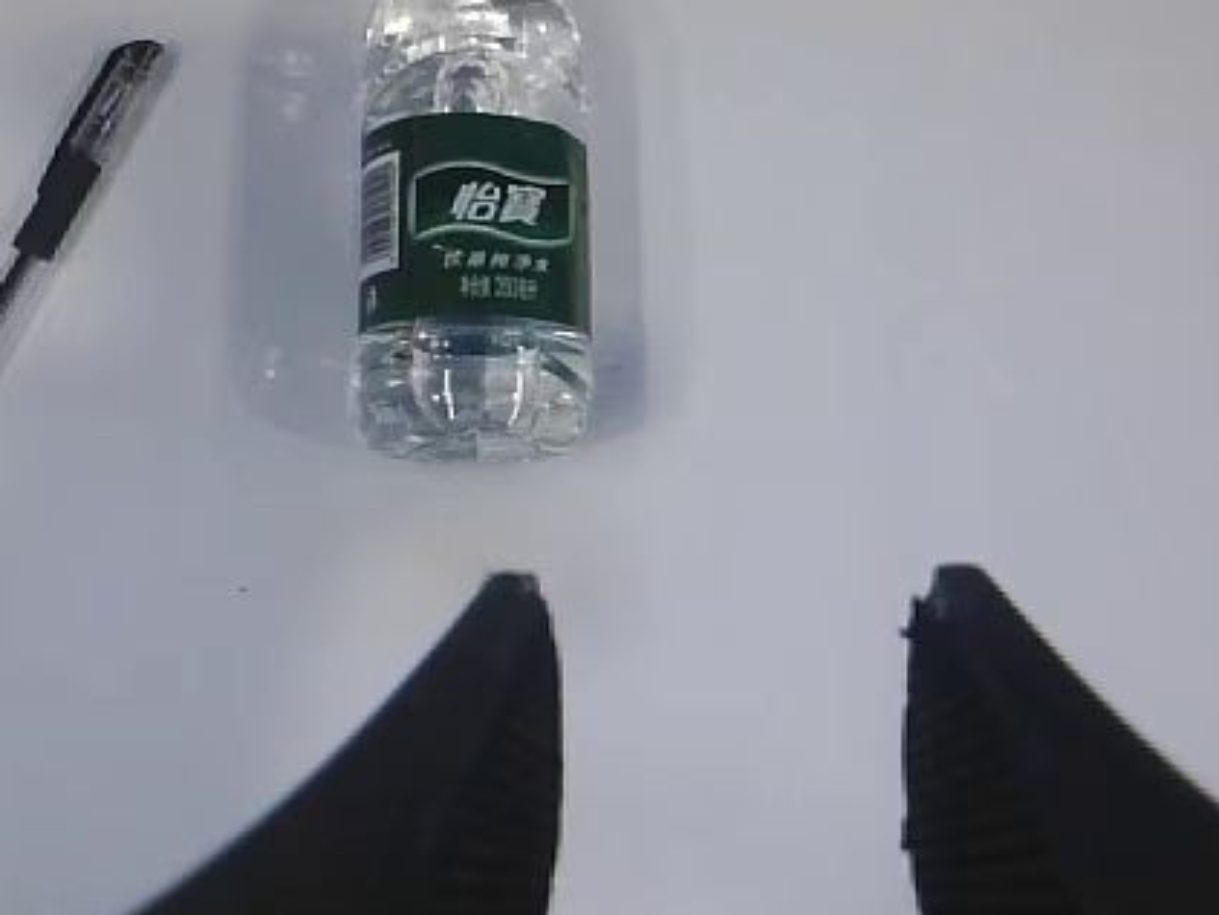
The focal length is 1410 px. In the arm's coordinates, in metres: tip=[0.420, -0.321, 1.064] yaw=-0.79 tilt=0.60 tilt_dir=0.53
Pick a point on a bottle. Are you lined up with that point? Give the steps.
Bottle: pixel (472, 209)
Where the gripper would land if lowered vertically: (550, 557)
Gap right in the picture ≈ -0.023 m
Gap up in the picture ≈ 0.088 m
Picture right, in the arm's axes = (cos(yaw), sin(yaw)) = (cos(-0.79), sin(-0.79)) = (0.704, -0.710)
Picture up, in the arm's axes = (-sin(yaw), cos(yaw)) = (0.710, 0.704)
Move = gap right × picture right + gap up × picture up = -0.023 × (0.704, -0.710) + 0.088 × (0.710, 0.704) = (0.046, 0.078) m
Goal = tip + move = (0.420, -0.321) + (0.046, 0.078) = (0.466, -0.243) m
Distance to move = √(0.046² + 0.078²) = 0.091 m
Lined up (within 0.02 m)? 0.091 ≥ 0.02, so no
